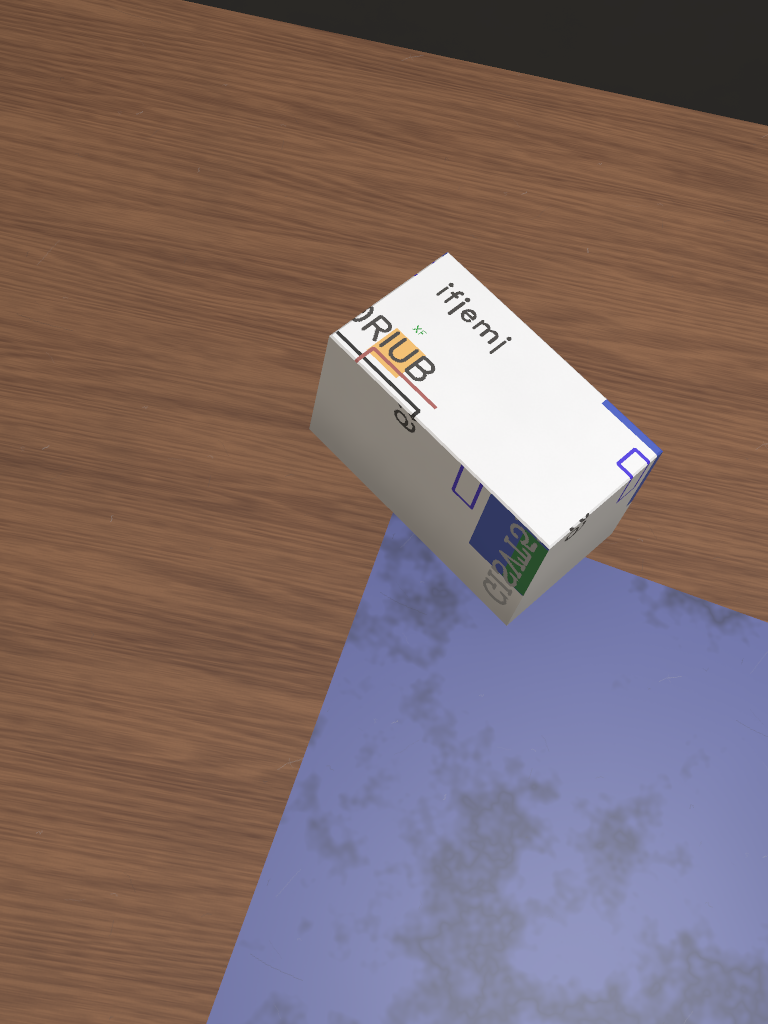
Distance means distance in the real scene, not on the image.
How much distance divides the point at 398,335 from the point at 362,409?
0.034 m

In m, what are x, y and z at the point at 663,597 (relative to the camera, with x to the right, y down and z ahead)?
(0.120, 0.037, 0.659)

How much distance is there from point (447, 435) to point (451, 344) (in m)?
0.042

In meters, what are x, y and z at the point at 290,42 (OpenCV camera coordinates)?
(-0.047, -0.236, 0.774)

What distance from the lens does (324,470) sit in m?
0.663

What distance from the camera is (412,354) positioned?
1.994 ft

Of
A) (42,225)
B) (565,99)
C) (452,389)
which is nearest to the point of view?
(452,389)

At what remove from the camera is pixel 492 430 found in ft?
1.958

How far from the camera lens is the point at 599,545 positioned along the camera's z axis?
66.6 cm

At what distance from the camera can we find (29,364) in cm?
66.5

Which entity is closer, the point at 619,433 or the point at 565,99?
the point at 619,433

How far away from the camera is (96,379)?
667 mm

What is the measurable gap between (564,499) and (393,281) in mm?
176

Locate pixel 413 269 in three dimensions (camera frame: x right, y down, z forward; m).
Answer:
(0.014, -0.114, 0.720)

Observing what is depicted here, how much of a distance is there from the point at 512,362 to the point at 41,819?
0.830ft

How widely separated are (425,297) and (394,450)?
63mm

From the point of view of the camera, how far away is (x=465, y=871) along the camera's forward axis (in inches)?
23.22

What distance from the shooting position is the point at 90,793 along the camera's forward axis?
0.582 m

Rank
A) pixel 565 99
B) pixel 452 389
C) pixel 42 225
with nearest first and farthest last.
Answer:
pixel 452 389, pixel 42 225, pixel 565 99

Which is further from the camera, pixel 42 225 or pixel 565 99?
pixel 565 99

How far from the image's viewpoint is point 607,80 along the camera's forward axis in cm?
103.6

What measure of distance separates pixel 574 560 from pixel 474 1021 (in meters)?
0.191

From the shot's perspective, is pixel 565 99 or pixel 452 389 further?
pixel 565 99
